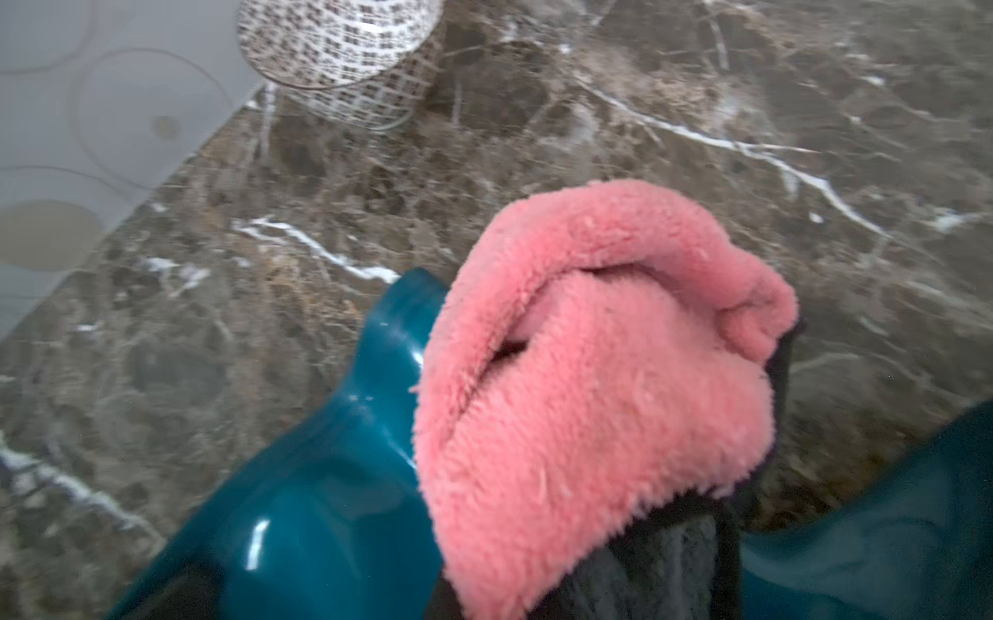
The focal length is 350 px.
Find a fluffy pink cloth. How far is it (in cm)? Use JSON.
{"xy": [563, 435], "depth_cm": 6.4}
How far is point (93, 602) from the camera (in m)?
0.176
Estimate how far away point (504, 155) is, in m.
0.227
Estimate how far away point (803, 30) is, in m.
0.236
